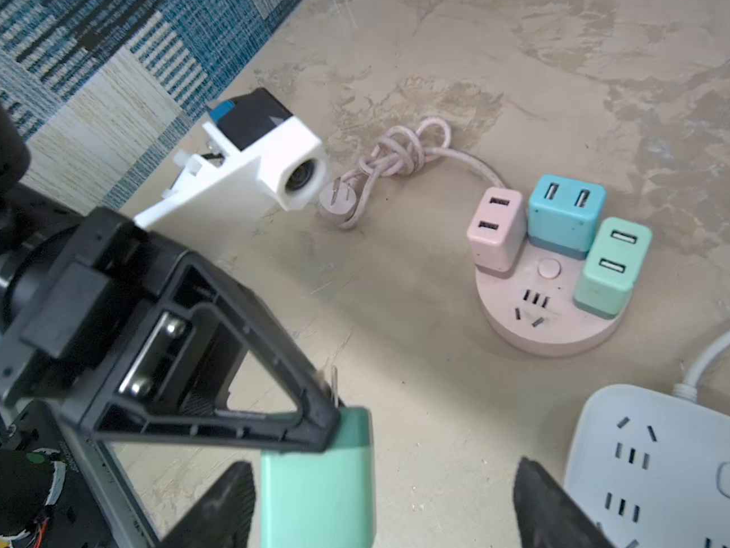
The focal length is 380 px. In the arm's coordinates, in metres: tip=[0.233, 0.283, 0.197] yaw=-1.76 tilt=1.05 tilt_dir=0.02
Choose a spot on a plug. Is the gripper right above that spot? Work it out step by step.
Plug: pixel (317, 501)
Spot straight below the gripper: (477, 506)
Error right in the picture ≈ -0.036 m
Error up in the picture ≈ -0.001 m
Picture right, in the arm's axes = (cos(yaw), sin(yaw)) = (cos(-1.76), sin(-1.76)) = (-0.188, -0.982)
Picture up, in the arm's axes = (-sin(yaw), cos(yaw)) = (0.982, -0.188)
Move = error right · picture right + error up · picture up = -0.036 · (-0.188, -0.982) + (-0.001) · (0.982, -0.188) = (0.006, 0.036) m
Goal = tip + move = (0.233, 0.283) + (0.006, 0.036) = (0.239, 0.319) m
Length of the move = √(0.006² + 0.036²) = 0.036 m
Lined up (within 0.02 m)? 0.036 ≥ 0.02, so no
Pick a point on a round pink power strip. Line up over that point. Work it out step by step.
Round pink power strip: pixel (547, 319)
Spot straight below the gripper: (477, 506)
Error right in the picture ≈ 0.062 m
Error up in the picture ≈ 0.098 m
Picture right, in the arm's axes = (cos(yaw), sin(yaw)) = (cos(-1.76), sin(-1.76)) = (-0.188, -0.982)
Picture up, in the arm's axes = (-sin(yaw), cos(yaw)) = (0.982, -0.188)
Move = error right · picture right + error up · picture up = 0.062 · (-0.188, -0.982) + 0.098 · (0.982, -0.188) = (0.085, -0.079) m
Goal = tip + move = (0.233, 0.283) + (0.085, -0.079) = (0.318, 0.204) m
Length of the move = √(0.085² + (-0.079)²) = 0.116 m
Lined up to begin with (within 0.02 m)? 0.116 ≥ 0.02, so no
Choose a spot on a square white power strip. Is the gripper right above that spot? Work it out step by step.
Square white power strip: pixel (682, 494)
Spot straight below the gripper: (477, 506)
Error right in the picture ≈ 0.105 m
Error up in the picture ≈ 0.003 m
Picture right, in the arm's axes = (cos(yaw), sin(yaw)) = (cos(-1.76), sin(-1.76)) = (-0.188, -0.982)
Picture up, in the arm's axes = (-sin(yaw), cos(yaw)) = (0.982, -0.188)
Move = error right · picture right + error up · picture up = 0.105 · (-0.188, -0.982) + 0.003 · (0.982, -0.188) = (-0.017, -0.104) m
Goal = tip + move = (0.233, 0.283) + (-0.017, -0.104) = (0.216, 0.179) m
Length of the move = √((-0.017)² + (-0.104)²) = 0.105 m
Lined up (within 0.02 m)? 0.105 ≥ 0.02, so no
